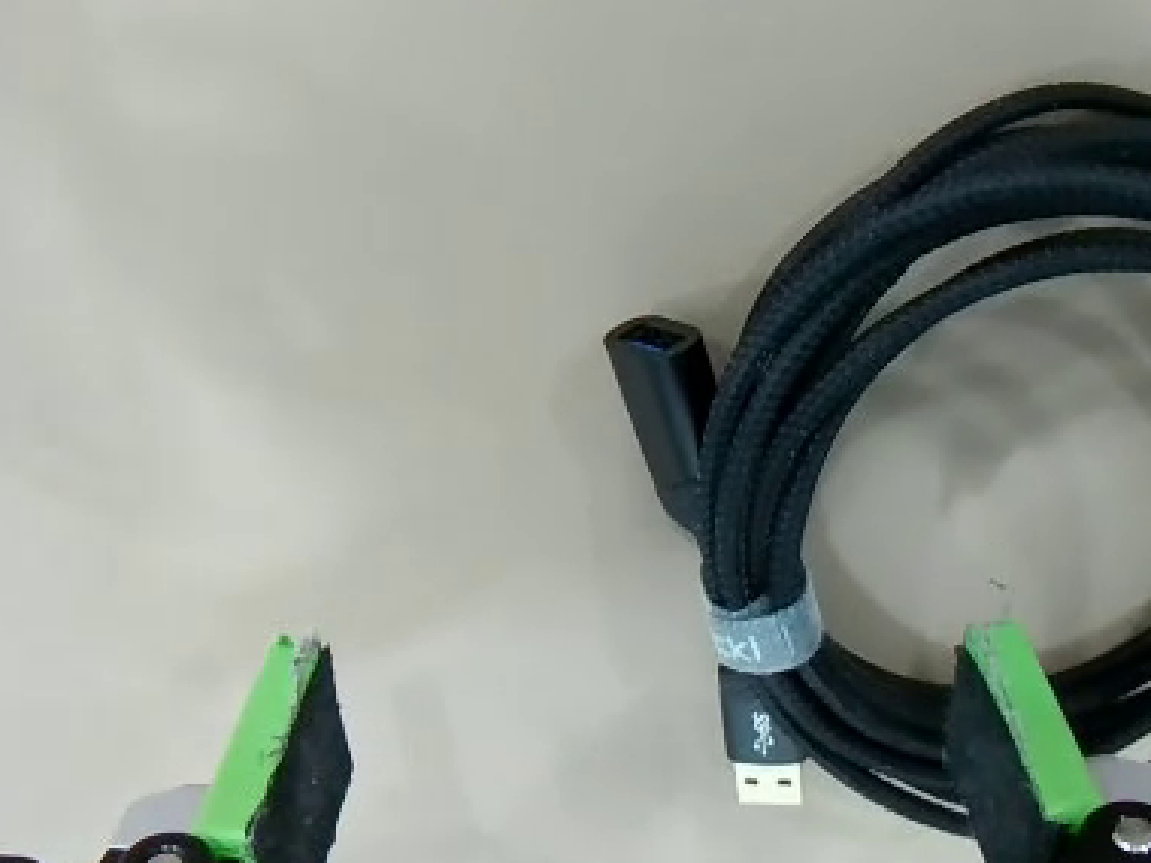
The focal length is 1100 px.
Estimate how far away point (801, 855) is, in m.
0.203
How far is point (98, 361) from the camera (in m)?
0.171
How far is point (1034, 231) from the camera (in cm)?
16.2
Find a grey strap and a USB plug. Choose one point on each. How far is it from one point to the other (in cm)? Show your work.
Grey strap: at (752, 637), depth ~ 16.1 cm
USB plug: at (764, 770), depth ~ 18.8 cm
Offset across the image ~ 3.2 cm
Depth offset = 18.8 - 16.1 = 2.7 cm
Distance = sqrt(offset across the image**2 + depth offset**2) = sqrt(3.2**2 + 2.7**2) = 4.2 cm
